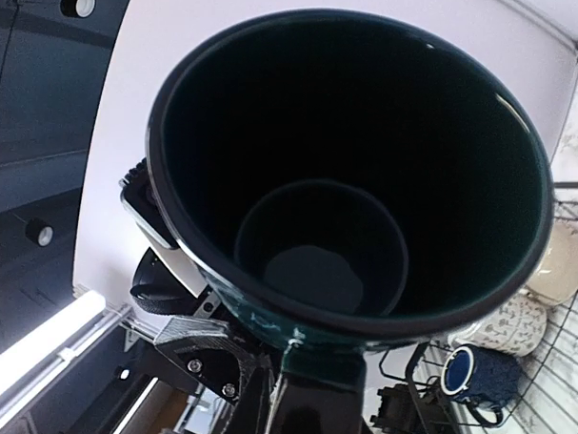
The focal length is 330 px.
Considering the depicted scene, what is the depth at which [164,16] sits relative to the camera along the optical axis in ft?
1.829

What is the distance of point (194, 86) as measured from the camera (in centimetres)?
7.4

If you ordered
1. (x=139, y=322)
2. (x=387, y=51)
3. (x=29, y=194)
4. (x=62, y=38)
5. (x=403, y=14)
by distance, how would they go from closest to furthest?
(x=387, y=51) < (x=403, y=14) < (x=139, y=322) < (x=62, y=38) < (x=29, y=194)

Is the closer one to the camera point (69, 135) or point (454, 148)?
point (454, 148)

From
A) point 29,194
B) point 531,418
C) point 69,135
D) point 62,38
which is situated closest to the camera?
point 531,418

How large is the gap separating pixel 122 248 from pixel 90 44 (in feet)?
8.933

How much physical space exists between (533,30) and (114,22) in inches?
130.61

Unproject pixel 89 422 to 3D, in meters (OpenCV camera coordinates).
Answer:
(-2.239, 2.319, 2.723)

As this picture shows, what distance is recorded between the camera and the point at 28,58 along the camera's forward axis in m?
1.794

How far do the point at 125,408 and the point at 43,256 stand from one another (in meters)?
1.945

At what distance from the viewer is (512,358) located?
0.351m

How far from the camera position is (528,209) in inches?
2.52

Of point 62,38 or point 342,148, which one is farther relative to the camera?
point 62,38

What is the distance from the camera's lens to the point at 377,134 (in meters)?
0.112

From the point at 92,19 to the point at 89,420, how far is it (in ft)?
13.574

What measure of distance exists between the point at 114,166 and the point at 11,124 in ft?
7.444

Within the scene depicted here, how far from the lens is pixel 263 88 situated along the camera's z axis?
0.308 feet

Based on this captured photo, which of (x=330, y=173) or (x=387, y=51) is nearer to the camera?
(x=387, y=51)

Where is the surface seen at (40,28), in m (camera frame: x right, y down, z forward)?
(-1.959, -1.486, 1.769)

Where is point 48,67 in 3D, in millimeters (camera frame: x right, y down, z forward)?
(-1994, -1236, 2014)

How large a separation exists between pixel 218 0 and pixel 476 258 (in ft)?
2.162

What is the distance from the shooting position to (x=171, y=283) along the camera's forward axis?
247mm

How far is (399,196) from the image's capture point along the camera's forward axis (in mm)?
121
